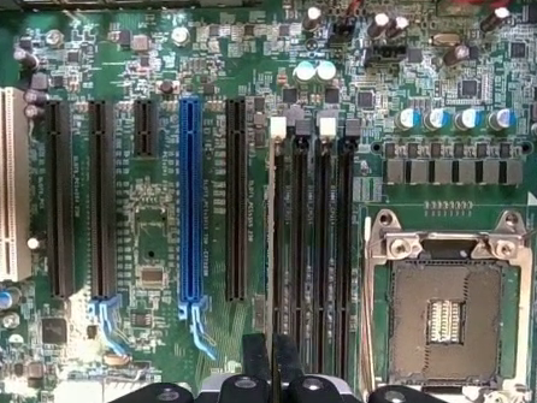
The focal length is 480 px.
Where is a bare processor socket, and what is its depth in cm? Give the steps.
Pixel: (443, 323)
Edge pixels: (364, 303), (529, 308)
Span in pixels = √((529 - 364)² + (308 - 303)²) = 165 px
True span ≈ 7.6 cm
Distance = focal length · true span / span in pixels = 480 · 7.6 / 165 = 22.1 cm
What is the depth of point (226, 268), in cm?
21.2
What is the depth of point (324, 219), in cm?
21.2
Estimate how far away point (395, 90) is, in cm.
21.0
